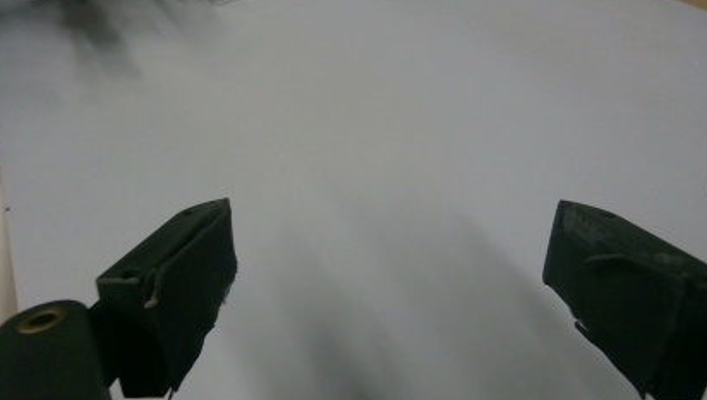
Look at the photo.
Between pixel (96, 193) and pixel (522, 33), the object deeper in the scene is pixel (522, 33).
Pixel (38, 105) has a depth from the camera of 26.0 cm.
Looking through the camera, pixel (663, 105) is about 23.1 cm away.
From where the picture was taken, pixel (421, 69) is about 26.6 cm away.
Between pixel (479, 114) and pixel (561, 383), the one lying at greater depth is pixel (479, 114).
